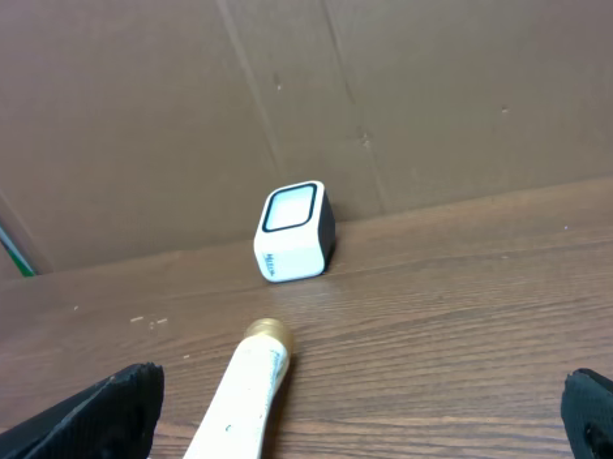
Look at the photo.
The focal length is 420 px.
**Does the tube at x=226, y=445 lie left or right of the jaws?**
Left

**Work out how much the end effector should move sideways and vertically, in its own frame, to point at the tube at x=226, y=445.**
Left by 9.5 cm, then down by 18.2 cm

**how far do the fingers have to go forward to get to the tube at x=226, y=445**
~13.0 cm

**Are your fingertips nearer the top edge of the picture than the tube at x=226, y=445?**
Yes

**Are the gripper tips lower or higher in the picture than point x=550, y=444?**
Higher

